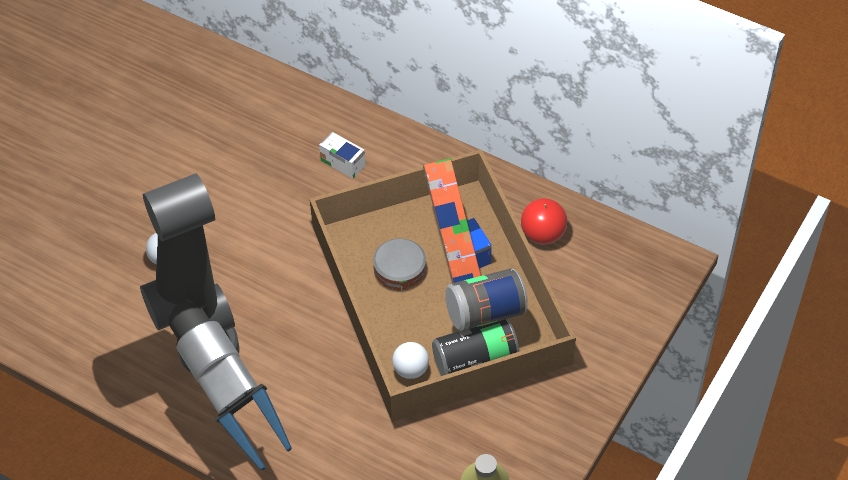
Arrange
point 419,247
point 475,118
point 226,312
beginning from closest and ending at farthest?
point 226,312 → point 419,247 → point 475,118

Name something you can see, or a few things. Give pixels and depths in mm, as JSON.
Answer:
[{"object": "can", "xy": [474, 346], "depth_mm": 2530}]

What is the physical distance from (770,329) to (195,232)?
0.870 metres

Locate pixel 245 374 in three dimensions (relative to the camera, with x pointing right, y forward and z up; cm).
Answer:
(-25.9, 239.9, -19.5)

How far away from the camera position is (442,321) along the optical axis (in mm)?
2634

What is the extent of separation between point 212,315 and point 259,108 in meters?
0.543

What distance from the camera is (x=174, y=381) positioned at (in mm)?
2576

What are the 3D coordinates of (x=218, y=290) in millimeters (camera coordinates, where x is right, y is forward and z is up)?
(-311, 2508, -76)

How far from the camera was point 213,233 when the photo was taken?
274.8 centimetres

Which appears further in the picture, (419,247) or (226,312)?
(419,247)

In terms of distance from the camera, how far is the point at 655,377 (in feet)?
10.312

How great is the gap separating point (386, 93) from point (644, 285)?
60.0 cm

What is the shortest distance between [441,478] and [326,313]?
350mm

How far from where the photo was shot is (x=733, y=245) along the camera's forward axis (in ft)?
8.997

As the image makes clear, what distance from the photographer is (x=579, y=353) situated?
259.8 centimetres

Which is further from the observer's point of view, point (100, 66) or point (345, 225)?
point (100, 66)

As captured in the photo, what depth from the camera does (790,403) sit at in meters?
3.447

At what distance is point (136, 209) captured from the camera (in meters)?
2.780
